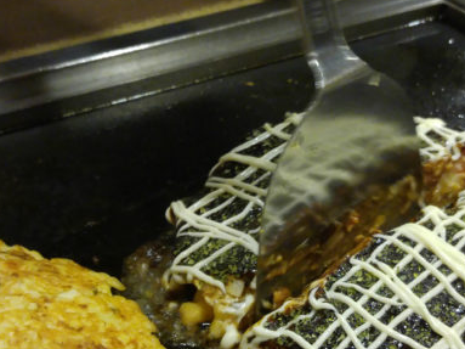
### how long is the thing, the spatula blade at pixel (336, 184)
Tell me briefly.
It's 10.8 cm long.

